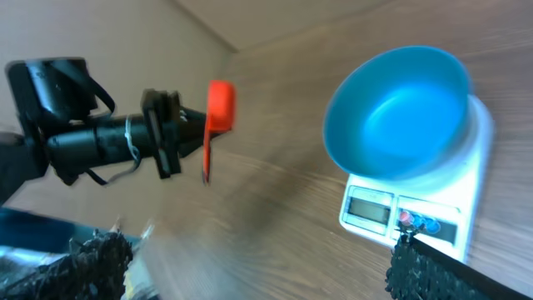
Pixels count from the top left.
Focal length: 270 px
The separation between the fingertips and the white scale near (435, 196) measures 11.4 inches.
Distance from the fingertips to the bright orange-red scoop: 9.7 inches.
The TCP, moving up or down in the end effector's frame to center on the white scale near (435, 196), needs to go 4.2 inches down.
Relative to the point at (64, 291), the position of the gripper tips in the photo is higher.
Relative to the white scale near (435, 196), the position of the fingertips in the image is lower.
